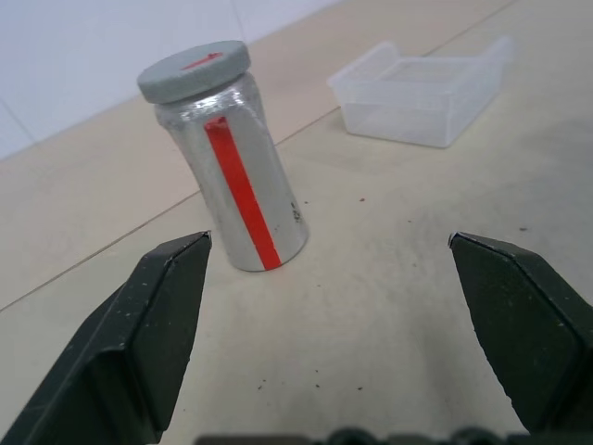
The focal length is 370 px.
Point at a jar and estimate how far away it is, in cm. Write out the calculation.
Location: (238, 177)
Edge pixels: (184, 51), (288, 259)
Span in pixels = √((288 - 184)² + (259 - 51)²) = 233 px
Actual span ≈ 11.6 cm
Depth = focal length × actual span / span in pixels = 370 × 11.6 / 233 = 18.4 cm
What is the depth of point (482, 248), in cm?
9.0
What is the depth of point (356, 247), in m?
0.197
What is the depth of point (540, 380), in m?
0.067
